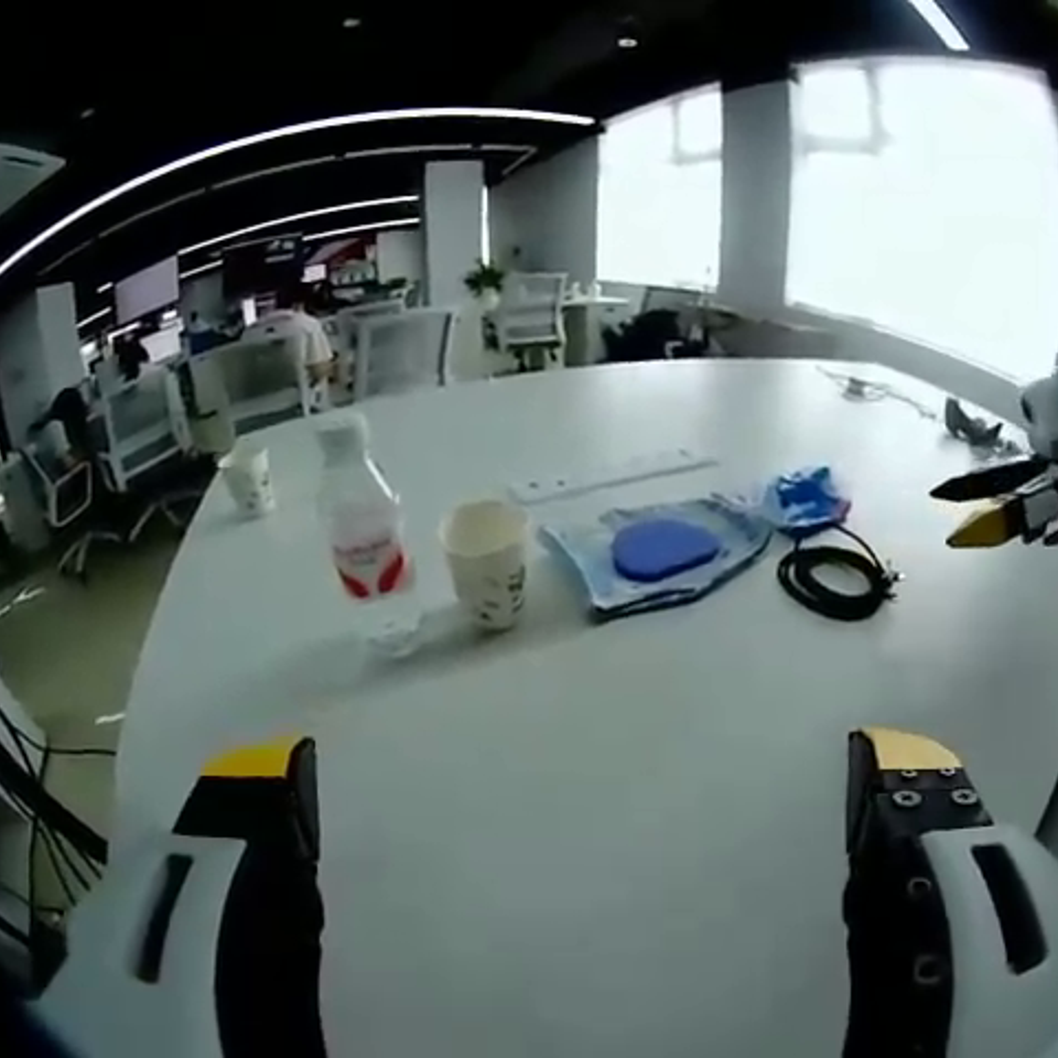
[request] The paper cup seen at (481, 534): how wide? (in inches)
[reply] 2.1
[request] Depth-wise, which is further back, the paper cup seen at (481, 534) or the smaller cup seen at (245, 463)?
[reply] smaller cup
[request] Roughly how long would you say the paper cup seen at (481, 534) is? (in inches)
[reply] 3.8
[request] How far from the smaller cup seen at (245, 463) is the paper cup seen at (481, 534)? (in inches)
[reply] 14.7
